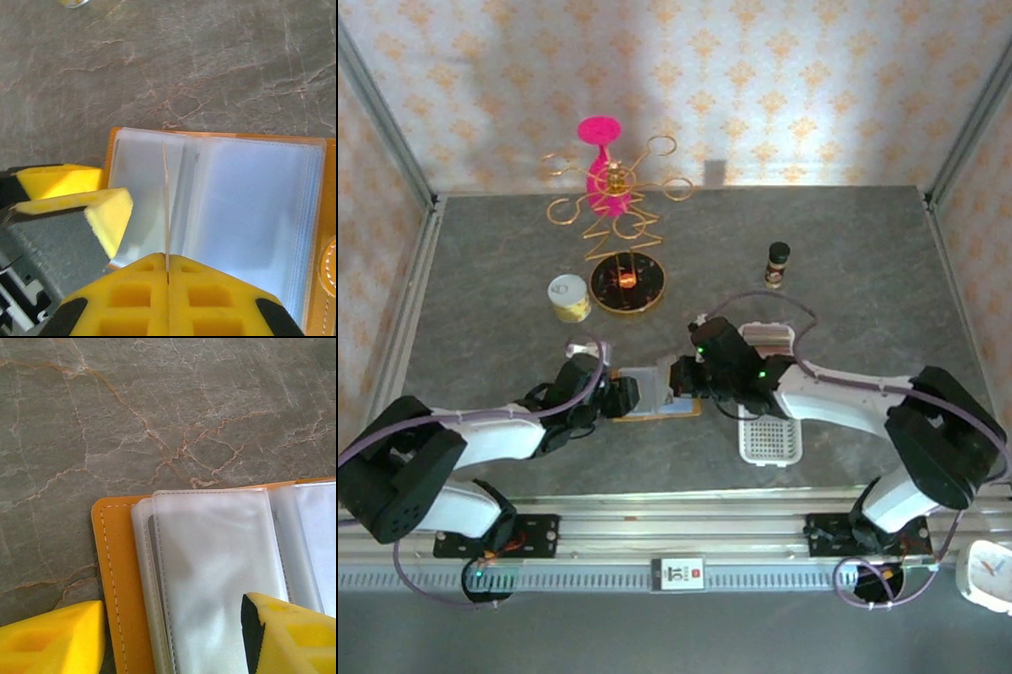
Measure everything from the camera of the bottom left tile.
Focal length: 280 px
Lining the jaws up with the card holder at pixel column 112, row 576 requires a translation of one inch to the left and zero inches up.
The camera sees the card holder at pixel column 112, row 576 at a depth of four inches.
